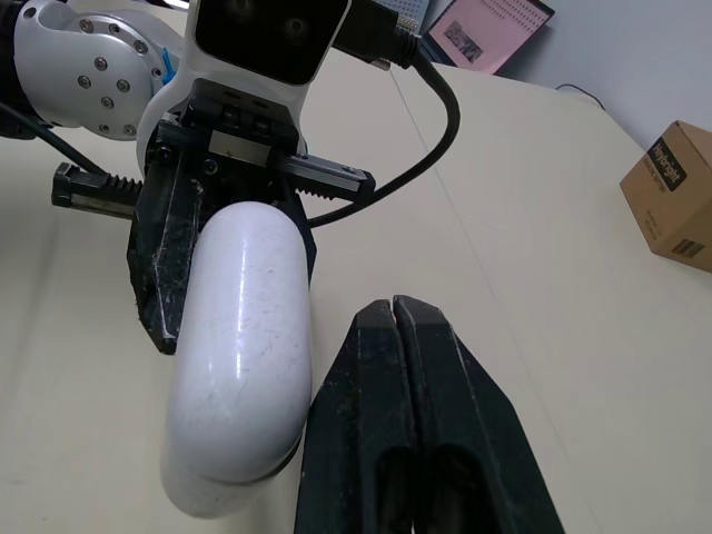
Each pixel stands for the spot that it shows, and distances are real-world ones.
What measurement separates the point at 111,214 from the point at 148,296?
0.068m

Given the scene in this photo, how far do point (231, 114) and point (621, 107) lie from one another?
776 mm

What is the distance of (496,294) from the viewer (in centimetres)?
36.0

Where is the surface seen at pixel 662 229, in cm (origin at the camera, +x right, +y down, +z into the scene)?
(32.5, -4.2, 45.5)

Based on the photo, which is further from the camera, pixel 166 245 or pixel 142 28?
pixel 142 28

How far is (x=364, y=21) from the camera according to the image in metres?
0.137

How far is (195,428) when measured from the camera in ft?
0.207

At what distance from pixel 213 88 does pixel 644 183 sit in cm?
52.7

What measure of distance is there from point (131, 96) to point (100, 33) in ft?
0.090

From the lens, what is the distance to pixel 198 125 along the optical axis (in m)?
0.139

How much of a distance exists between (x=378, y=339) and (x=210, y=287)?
0.105ft

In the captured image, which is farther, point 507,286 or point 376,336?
point 507,286

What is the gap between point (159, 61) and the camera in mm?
198

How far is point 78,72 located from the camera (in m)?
0.194

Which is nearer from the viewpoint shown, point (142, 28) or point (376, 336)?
point (376, 336)

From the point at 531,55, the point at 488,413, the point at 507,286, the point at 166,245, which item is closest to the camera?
the point at 488,413

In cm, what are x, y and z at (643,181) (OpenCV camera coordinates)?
(33.8, -10.3, 50.5)

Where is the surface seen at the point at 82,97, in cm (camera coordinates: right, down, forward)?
(-12.8, -8.0, 20.1)

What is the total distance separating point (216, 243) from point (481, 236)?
35.1cm

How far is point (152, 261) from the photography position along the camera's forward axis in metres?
0.100

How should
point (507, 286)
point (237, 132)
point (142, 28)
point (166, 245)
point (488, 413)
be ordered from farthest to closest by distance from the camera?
point (507, 286) → point (142, 28) → point (237, 132) → point (166, 245) → point (488, 413)

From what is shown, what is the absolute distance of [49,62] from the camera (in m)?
0.193

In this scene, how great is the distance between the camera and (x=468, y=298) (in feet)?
1.137
